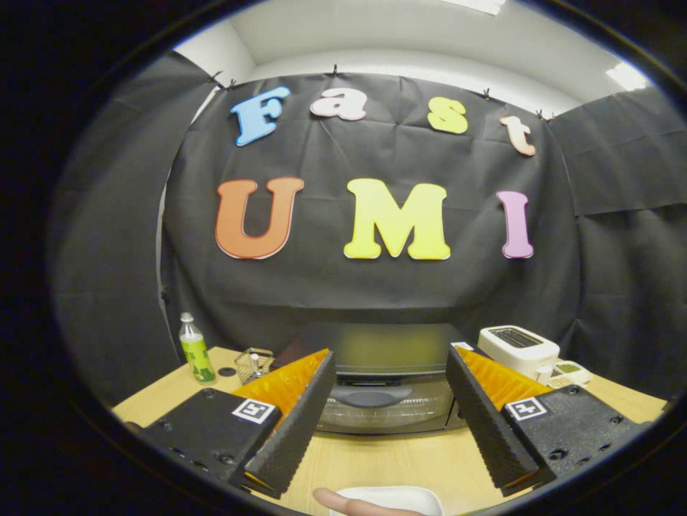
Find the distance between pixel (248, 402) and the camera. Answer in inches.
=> 2.8 inches
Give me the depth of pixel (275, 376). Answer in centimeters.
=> 10.5 centimeters
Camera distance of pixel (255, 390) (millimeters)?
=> 89 millimeters
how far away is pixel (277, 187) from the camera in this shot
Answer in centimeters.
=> 77.0 centimeters
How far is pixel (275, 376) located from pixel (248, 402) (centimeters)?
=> 3.5 centimeters
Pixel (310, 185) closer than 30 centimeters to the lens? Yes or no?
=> no
